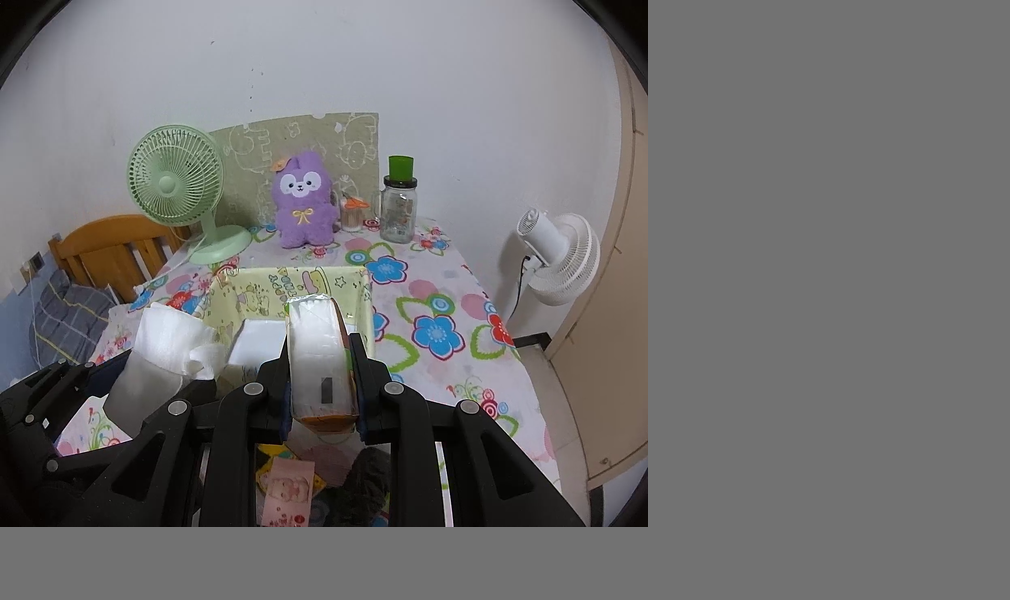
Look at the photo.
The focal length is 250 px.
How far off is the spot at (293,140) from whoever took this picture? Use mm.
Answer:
537
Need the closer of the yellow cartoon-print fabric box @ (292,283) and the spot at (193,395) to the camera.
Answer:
spot at (193,395)
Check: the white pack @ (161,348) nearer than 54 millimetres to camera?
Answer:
no
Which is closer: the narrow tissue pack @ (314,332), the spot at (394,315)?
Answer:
narrow tissue pack @ (314,332)
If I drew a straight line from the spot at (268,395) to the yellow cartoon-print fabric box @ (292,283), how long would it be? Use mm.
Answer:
246
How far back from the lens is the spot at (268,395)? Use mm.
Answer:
75
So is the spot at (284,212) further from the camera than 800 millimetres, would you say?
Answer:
no
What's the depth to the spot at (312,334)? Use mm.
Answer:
97
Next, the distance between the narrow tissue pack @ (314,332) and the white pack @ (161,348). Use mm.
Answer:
85
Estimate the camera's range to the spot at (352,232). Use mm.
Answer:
587
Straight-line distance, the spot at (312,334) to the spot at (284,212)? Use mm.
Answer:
464
